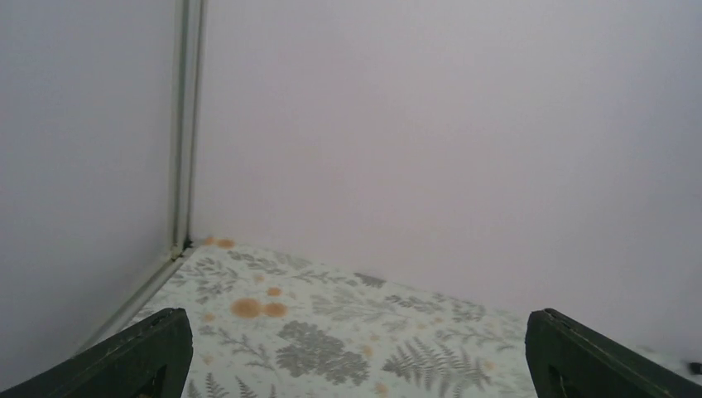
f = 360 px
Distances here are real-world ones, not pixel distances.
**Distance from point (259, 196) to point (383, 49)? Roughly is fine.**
Roughly 305 millimetres

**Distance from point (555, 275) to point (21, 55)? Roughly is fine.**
Roughly 735 millimetres

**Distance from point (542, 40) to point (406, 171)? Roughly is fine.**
Roughly 251 millimetres

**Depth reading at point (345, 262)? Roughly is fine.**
Roughly 641 millimetres

